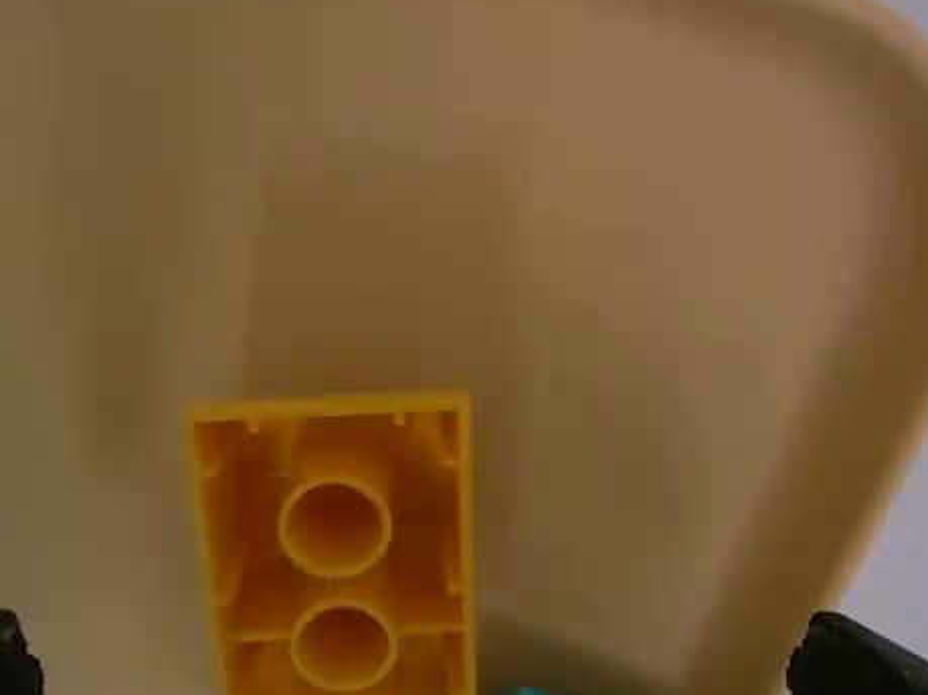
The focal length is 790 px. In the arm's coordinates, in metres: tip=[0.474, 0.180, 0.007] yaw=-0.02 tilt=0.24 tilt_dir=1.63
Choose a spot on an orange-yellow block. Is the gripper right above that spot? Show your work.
Orange-yellow block: at (348, 570)
Where the gripper would land: (410, 642)
Gap right in the image ≈ -0.007 m
Gap up in the image ≈ 0.010 m
Image right, in the arm's axes = (cos(yaw), sin(yaw)) = (cos(-0.02), sin(-0.02)) = (1.000, -0.020)
Image up, in the arm's axes = (-sin(yaw), cos(yaw)) = (0.020, 1.000)
Move = gap right × image right + gap up × image up = -0.007 × (1.000, -0.020) + 0.010 × (0.020, 1.000) = (-0.007, 0.010) m
Goal = tip + move = (0.474, 0.180) + (-0.007, 0.010) = (0.467, 0.190) m
Distance to move = √((-0.007)² + 0.010²) = 0.012 m
Lined up (within 0.02 m)? 0.012 < 0.02, so yes
